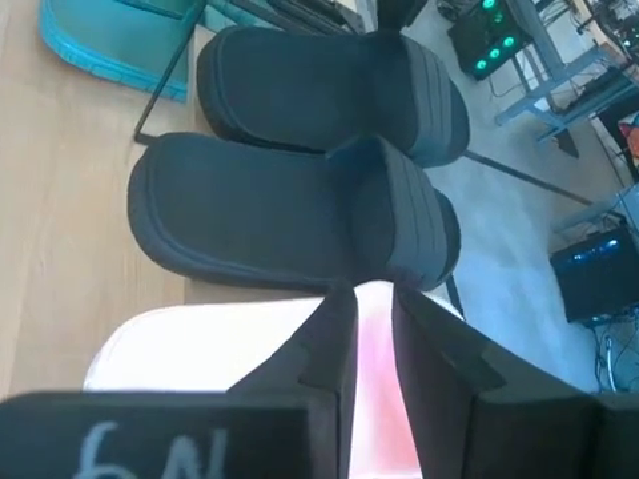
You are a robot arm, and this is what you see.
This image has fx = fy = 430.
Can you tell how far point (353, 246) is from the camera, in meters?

Maybe 0.265 m.

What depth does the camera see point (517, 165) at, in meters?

It's about 3.049 m away.

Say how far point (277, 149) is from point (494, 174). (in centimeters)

About 280.5 cm apart.

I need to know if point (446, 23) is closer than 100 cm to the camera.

no

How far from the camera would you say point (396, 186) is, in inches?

Around 10.1 in.

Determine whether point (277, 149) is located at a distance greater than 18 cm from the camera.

yes

